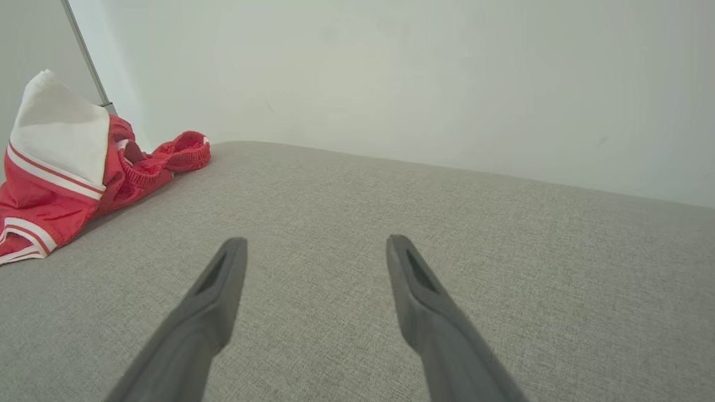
**Camera distance of pixel [26, 70] in inches?**
Approximately 32.3 inches.

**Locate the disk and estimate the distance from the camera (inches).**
I can't tell, because I don't see any disk.

**depth of the garment
I need it in inches.**
It's 13.7 inches away.

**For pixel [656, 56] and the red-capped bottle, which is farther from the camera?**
I can't spot any red-capped bottle.

**Which object, pixel [566, 299] or pixel [570, 229], has more distance to the camera?**
Pixel [570, 229] is further.

